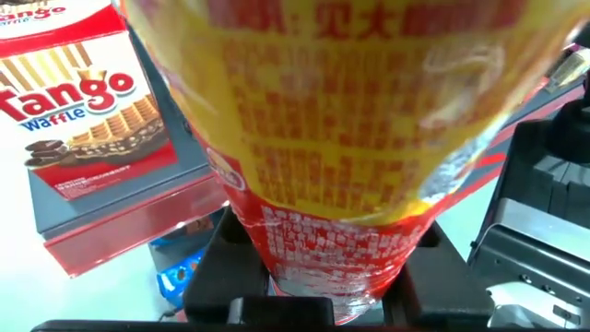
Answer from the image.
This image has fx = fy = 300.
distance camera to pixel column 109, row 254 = 0.248 m
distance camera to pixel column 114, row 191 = 0.239 m
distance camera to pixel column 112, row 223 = 0.232 m
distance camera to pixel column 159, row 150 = 0.243 m
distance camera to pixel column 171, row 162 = 0.257 m
